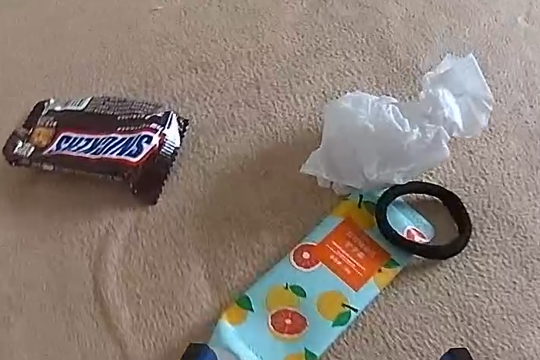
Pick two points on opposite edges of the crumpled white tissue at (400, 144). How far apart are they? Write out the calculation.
Physical size ≈ 3.6 cm
Opposite edges: (382, 94), (414, 180)
Apparent size = √((414 - 382)² + (180 - 94)²) = 92 px
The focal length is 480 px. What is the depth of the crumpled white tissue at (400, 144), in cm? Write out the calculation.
Depth = focal length × physical size / apparent size = 480 × 3.6 / 92 = 18.8 cm
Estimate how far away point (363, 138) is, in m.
0.175
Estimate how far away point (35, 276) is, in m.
0.173
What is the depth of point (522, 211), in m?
0.205
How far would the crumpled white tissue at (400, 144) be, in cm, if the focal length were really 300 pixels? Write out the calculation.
Depth = focal length × physical size / apparent size = 300 × 3.6 / 92 = 11.7 cm
